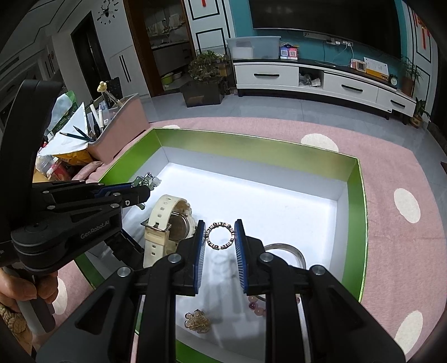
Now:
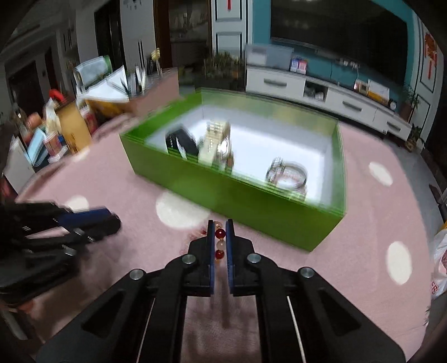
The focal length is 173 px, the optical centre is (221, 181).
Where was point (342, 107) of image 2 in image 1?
[341, 90]
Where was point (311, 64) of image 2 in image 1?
[301, 49]
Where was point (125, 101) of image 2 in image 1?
[84, 147]
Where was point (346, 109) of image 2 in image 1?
[347, 92]
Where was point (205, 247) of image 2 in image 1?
on the gripper
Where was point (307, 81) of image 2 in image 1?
[301, 68]
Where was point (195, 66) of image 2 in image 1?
[184, 69]
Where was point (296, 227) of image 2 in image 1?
out of view
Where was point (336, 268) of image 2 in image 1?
out of view
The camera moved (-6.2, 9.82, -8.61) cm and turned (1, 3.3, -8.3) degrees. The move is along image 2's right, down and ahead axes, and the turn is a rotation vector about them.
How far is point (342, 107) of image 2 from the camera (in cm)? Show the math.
Match in image 1: (341, 90)
Lens distortion: too large to triangulate
Depth ~ 129.3 cm
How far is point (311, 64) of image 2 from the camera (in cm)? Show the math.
Match in image 1: (301, 49)
Lens distortion: too large to triangulate
Depth ~ 137.1 cm
